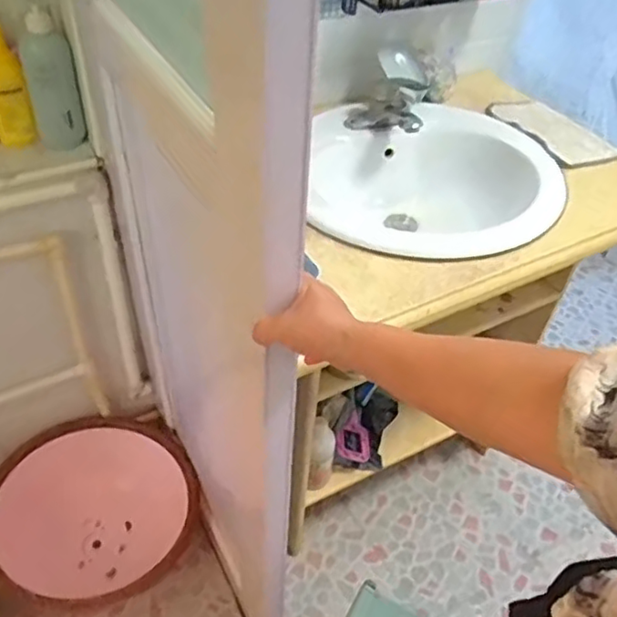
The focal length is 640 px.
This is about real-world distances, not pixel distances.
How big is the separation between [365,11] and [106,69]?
1.440 ft

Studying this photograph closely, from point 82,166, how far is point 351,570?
0.96m

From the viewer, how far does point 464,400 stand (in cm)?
42.7

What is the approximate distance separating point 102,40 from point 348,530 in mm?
1077

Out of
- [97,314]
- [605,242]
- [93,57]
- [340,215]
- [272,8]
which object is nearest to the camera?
[272,8]

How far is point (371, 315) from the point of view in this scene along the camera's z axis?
0.81m

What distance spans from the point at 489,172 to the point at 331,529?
2.690 ft

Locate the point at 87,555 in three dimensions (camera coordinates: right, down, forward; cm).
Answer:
(-46.0, 51.6, 131.0)

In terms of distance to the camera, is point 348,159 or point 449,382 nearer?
point 449,382

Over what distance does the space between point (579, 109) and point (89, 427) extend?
1968 mm

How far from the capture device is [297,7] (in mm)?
412

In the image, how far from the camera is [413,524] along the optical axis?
1.43 metres

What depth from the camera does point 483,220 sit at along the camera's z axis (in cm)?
112.8

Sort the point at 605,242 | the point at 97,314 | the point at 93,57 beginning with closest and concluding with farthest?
the point at 93,57 < the point at 605,242 < the point at 97,314

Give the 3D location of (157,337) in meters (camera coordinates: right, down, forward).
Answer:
(-0.289, 0.056, 1.214)

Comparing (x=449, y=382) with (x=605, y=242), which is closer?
(x=449, y=382)

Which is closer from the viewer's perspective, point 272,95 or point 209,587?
point 272,95

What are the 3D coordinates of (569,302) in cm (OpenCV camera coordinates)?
(85.8, -2.0, 209.4)

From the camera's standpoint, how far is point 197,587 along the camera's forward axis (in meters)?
1.28

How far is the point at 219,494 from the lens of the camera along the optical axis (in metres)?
1.21

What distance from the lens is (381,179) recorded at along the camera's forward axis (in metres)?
1.14

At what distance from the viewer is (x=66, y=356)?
125.0cm

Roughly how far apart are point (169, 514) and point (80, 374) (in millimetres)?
346
